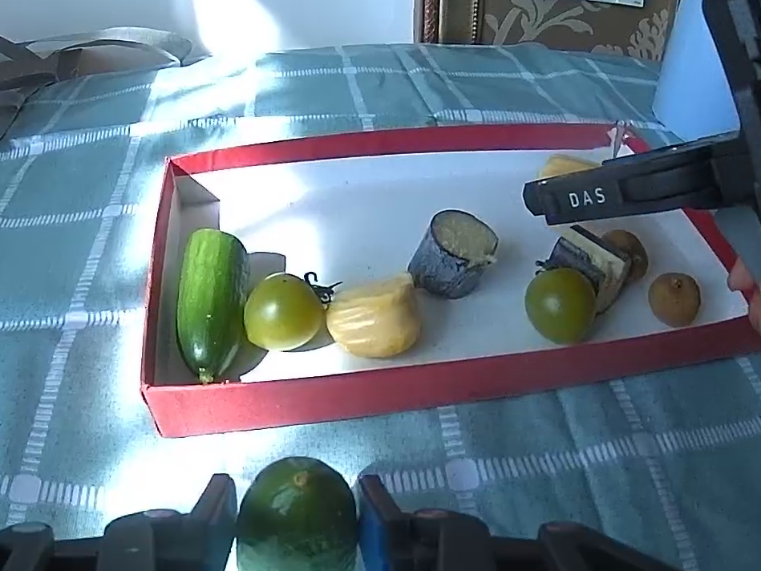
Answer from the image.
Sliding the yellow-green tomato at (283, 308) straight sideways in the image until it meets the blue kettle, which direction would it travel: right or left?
Right
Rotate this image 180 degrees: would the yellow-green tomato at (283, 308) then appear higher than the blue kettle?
Yes
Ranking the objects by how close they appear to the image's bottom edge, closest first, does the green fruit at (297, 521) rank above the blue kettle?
Yes
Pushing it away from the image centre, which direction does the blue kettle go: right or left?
Right
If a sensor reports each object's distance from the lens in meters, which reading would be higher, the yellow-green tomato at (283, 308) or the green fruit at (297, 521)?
The yellow-green tomato
